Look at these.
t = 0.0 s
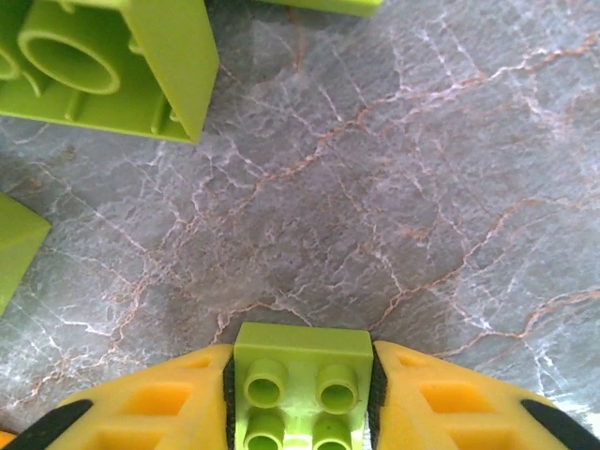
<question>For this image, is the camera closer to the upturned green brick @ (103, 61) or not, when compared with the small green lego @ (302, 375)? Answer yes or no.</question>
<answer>yes</answer>
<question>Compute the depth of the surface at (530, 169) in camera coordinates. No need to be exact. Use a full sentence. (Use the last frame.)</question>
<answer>The depth of the surface at (530, 169) is 76 mm.</answer>
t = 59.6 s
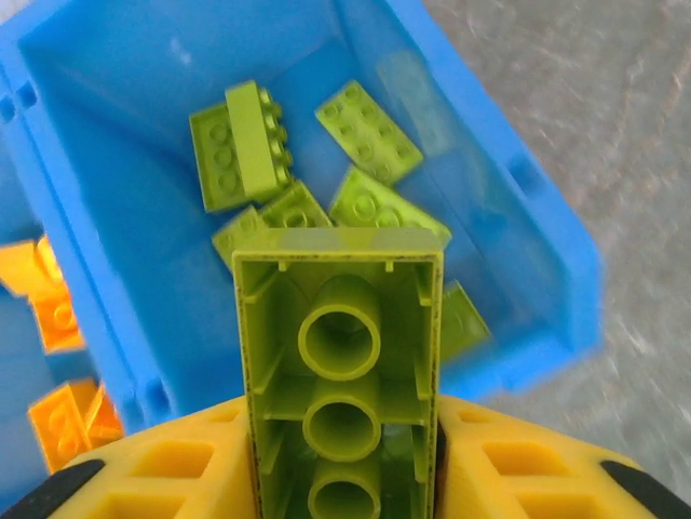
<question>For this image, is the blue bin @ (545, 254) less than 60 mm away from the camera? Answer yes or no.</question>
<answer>no</answer>
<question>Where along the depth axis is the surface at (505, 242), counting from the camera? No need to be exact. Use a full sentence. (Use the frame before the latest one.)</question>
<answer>The camera sees the surface at (505, 242) at a depth of 81 mm.</answer>
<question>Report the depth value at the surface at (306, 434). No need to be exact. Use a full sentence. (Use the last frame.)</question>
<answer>From the lens, the surface at (306, 434) is about 74 mm away.</answer>
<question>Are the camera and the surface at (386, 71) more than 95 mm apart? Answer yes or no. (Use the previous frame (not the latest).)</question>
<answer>no</answer>
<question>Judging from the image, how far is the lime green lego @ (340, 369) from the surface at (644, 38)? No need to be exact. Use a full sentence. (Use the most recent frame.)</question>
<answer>The straight-line distance between the lime green lego @ (340, 369) and the surface at (644, 38) is 268 mm.</answer>
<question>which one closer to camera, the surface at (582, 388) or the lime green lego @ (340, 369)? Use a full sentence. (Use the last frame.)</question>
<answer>Of the surface at (582, 388) and the lime green lego @ (340, 369), nearest the camera position is the lime green lego @ (340, 369).</answer>
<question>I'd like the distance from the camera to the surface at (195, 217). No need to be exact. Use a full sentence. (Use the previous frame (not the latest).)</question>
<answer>The surface at (195, 217) sits 83 mm from the camera.</answer>
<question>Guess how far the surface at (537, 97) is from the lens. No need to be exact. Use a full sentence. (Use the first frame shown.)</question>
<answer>Seen from the camera, the surface at (537, 97) lies at a depth of 72 mm.</answer>
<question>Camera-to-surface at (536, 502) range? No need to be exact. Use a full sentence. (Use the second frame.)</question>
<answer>The estimated depth of the surface at (536, 502) from the camera is 57 mm.</answer>
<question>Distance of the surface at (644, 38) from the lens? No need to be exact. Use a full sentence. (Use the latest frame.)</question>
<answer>Looking through the camera, the surface at (644, 38) is about 232 mm away.</answer>
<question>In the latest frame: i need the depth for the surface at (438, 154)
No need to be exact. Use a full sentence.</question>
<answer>The surface at (438, 154) sits 227 mm from the camera.</answer>
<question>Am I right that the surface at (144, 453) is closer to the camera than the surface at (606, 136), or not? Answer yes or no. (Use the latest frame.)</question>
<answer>yes</answer>
